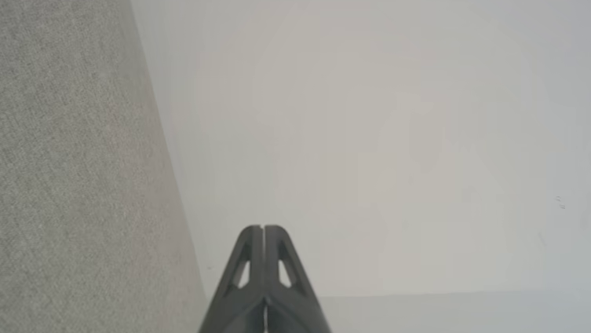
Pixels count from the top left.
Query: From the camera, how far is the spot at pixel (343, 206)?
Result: 70.0 cm
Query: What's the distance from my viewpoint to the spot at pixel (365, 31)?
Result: 54.9 cm
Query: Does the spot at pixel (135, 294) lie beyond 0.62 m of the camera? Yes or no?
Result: no
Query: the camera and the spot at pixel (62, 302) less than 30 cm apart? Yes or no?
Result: yes
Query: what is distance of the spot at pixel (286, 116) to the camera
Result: 61.9 cm
